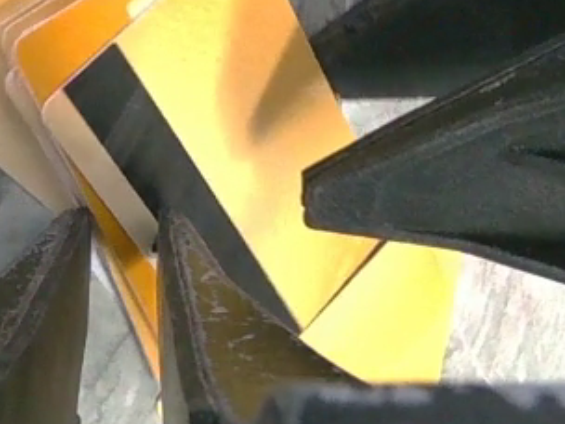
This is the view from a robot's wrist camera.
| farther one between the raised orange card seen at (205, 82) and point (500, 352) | point (500, 352) |
